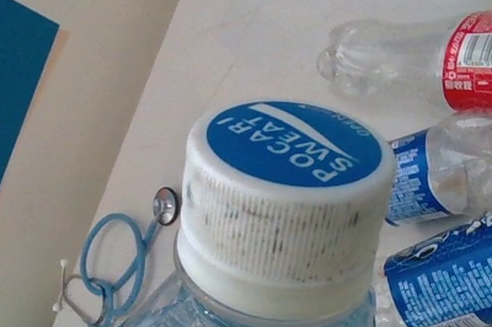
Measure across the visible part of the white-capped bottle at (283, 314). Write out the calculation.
True span ≈ 3.8 cm
Edges: (149, 301), (373, 324)
Span in the image = √((373 − 149)² + (324 − 301)²) = 225 px
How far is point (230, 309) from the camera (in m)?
0.070
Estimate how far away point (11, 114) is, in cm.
69.4
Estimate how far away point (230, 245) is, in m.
0.066
